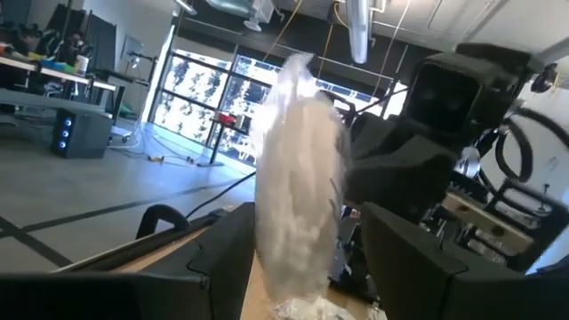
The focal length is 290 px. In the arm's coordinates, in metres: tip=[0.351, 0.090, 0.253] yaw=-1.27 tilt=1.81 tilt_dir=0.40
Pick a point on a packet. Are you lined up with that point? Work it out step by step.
Packet: pixel (298, 178)
Spot straight below the gripper: (312, 212)
Error right in the picture ≈ -0.010 m
Error up in the picture ≈ -0.001 m
Picture right, in the arm's axes = (cos(yaw), sin(yaw)) = (cos(-1.27), sin(-1.27)) = (0.296, -0.955)
Picture up, in the arm's axes = (-sin(yaw), cos(yaw)) = (0.955, 0.296)
Move = error right × picture right + error up × picture up = -0.010 × (0.296, -0.955) + (-0.001) × (0.955, 0.296) = (-0.004, 0.009) m
Target = tip + move = (0.351, 0.090) + (-0.004, 0.009) = (0.347, 0.099) m
Distance to move = √((-0.004)² + 0.009²) = 0.010 m
Lined up (within 0.02 m)? 0.010 < 0.02, so yes
